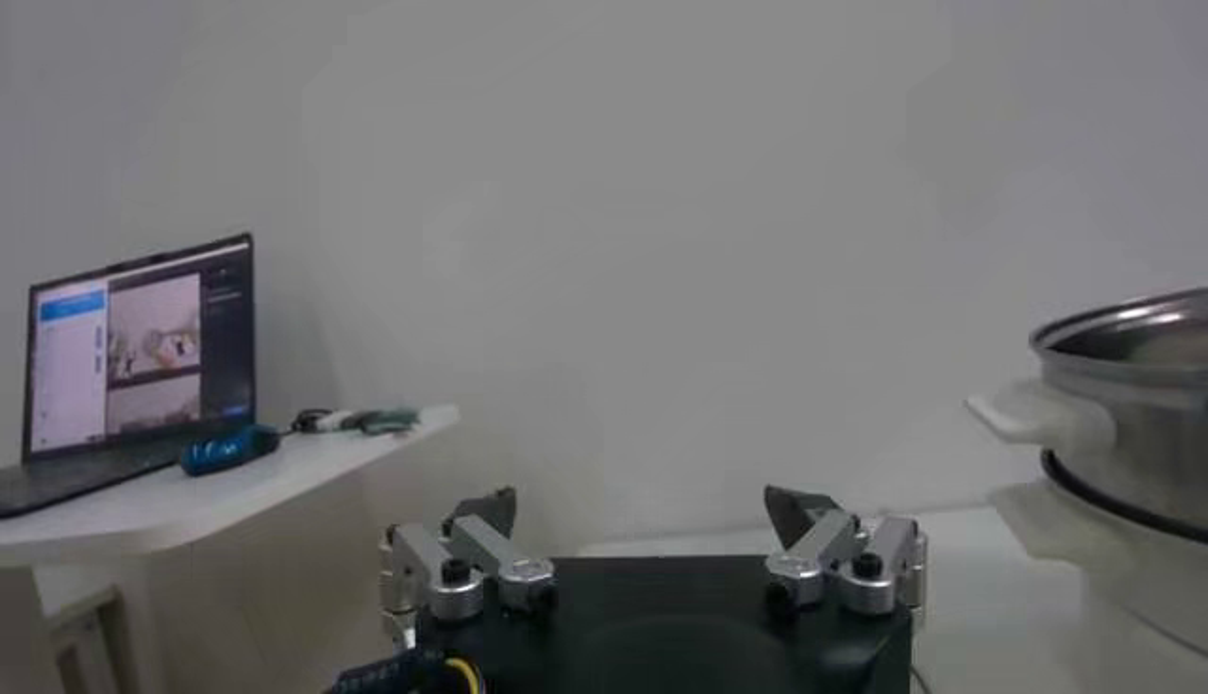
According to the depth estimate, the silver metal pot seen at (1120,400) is 26.9 cm from the camera.
